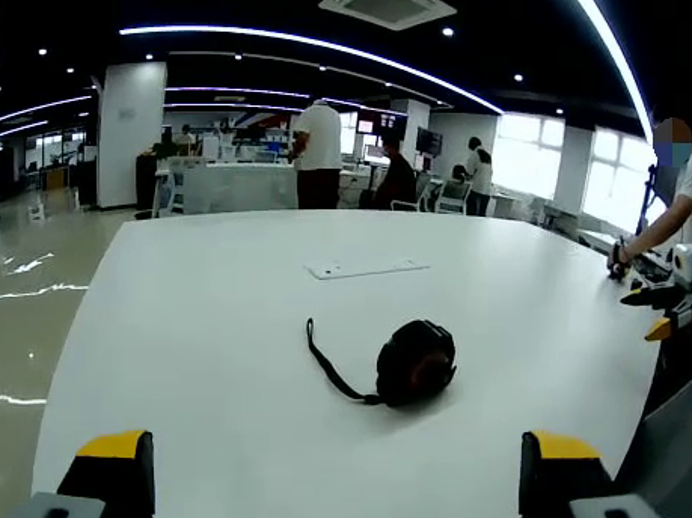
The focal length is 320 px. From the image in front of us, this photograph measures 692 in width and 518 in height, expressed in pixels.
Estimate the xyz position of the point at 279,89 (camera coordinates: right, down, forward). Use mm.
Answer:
(-1386, -3607, 5926)

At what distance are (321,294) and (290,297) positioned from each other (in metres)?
0.058

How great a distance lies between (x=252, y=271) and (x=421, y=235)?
660 mm

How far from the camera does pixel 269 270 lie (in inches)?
25.10

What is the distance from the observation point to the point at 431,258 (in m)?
0.854

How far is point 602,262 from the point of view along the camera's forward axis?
4.307ft

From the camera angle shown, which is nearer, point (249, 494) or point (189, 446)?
point (249, 494)

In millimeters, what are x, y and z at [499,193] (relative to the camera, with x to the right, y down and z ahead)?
(2908, -1308, 5471)

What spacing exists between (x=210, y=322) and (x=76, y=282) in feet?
8.801

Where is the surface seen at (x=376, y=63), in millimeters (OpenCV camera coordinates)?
(545, -3695, 5146)

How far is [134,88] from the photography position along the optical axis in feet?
12.794

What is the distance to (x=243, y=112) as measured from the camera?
19.679 feet

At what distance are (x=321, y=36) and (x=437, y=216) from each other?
3.568 m

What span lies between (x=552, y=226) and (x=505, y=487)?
6088 millimetres

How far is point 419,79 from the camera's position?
18.571 ft

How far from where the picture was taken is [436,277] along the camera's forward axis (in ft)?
2.335

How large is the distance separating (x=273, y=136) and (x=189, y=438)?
642.9 centimetres

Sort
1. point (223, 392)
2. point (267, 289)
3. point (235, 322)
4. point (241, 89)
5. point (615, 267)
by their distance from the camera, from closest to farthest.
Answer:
point (223, 392) < point (235, 322) < point (267, 289) < point (615, 267) < point (241, 89)

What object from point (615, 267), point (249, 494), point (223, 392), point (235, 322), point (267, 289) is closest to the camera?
point (249, 494)

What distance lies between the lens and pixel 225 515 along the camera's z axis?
0.170 meters

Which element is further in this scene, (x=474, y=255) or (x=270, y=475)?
(x=474, y=255)

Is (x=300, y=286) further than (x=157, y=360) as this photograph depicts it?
Yes

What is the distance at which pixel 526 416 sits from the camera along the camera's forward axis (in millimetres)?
304
